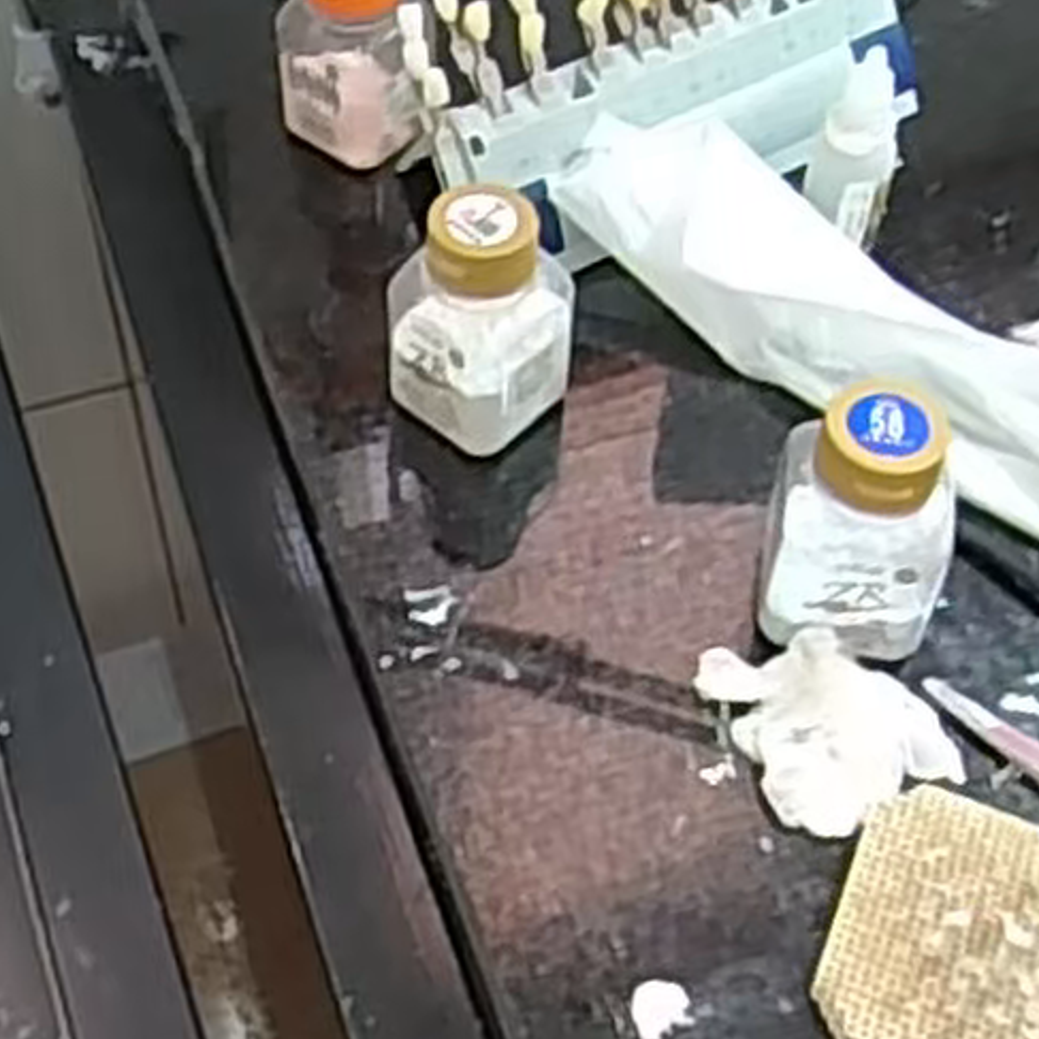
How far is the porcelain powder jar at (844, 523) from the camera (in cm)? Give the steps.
Edges: (858, 388), (858, 659)
Actual size ≈ 6.8 cm
Size in pixels = 659 - 388 = 271 px
Focal length ≈ 1680 px
Distance = focal length × actual size / size in pixels = 1680 × 6.8 / 271 = 42.2 cm
